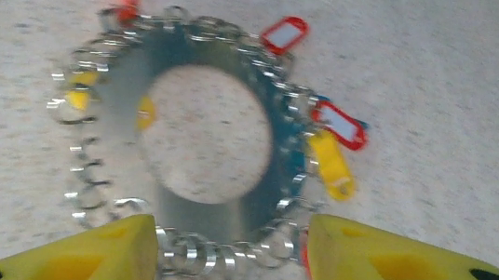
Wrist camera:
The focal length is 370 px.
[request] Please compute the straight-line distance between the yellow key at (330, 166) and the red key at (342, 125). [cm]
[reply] 3.6
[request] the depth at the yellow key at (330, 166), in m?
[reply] 0.239
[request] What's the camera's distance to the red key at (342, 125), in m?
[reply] 0.260
